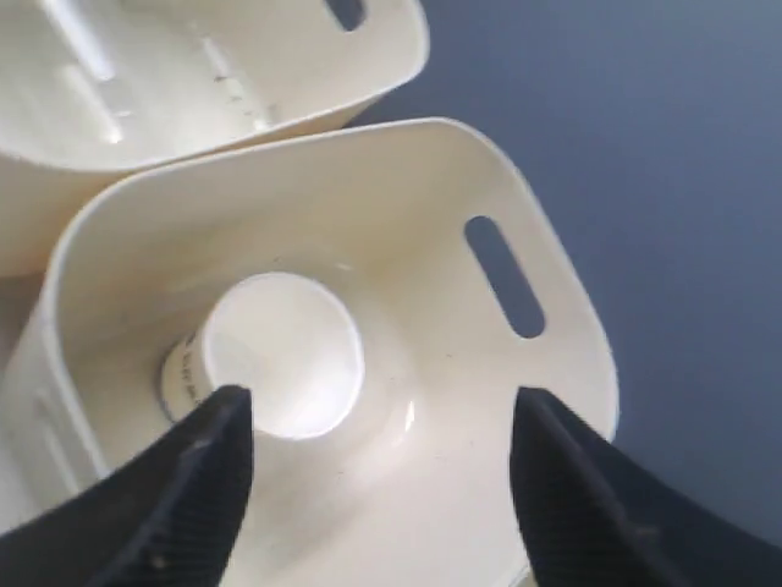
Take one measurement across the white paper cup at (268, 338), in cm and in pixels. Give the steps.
Physical size ~ 6.1 cm
Edge pixels: (255, 419), (279, 273)
Apparent size = sqrt((279 - 255)**2 + (419 - 273)**2) = 148 px
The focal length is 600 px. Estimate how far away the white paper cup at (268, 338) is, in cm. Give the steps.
Depth = focal length * physical size / apparent size = 600 * 6.1 / 148 = 24.7 cm
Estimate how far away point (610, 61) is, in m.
0.414
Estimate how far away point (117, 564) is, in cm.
6.2
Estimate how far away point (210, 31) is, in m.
0.405
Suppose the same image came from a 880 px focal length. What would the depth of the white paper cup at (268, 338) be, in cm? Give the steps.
Depth = focal length * physical size / apparent size = 880 * 6.1 / 148 = 36.3 cm
